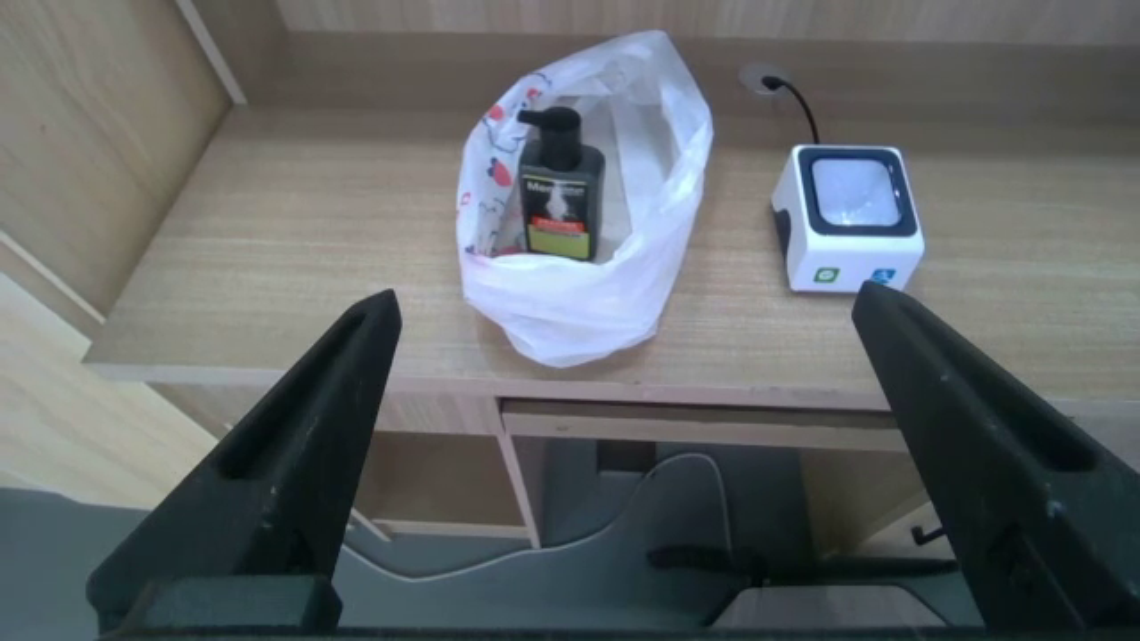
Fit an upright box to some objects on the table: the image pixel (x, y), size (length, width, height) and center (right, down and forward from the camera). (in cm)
- white barcode scanner box: [846, 216], [10.4, 9.4, 6.7], [21.9, -7.7, 49.0] cm

